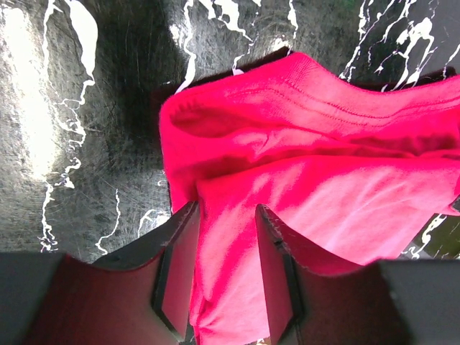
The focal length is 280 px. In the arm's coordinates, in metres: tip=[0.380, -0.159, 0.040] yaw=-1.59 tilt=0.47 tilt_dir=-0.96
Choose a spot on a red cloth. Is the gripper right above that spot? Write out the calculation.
Red cloth: pixel (355, 165)
Spot straight below the gripper: (225, 207)
Error right in the image ≈ 0.084 m
Error up in the image ≈ 0.010 m
Image right, in the arm's axes = (cos(yaw), sin(yaw)) = (cos(-1.59), sin(-1.59)) = (-0.019, -1.000)
Image up, in the arm's axes = (-sin(yaw), cos(yaw)) = (1.000, -0.019)
Move = error right × image right + error up × image up = 0.084 × (-0.019, -1.000) + 0.010 × (1.000, -0.019) = (0.008, -0.084) m
Target = tip + move = (0.380, -0.159) + (0.008, -0.084) = (0.388, -0.243) m
Length of the move = √(0.008² + (-0.084)²) = 0.084 m
Lined up (within 0.02 m)? 0.084 ≥ 0.02, so no
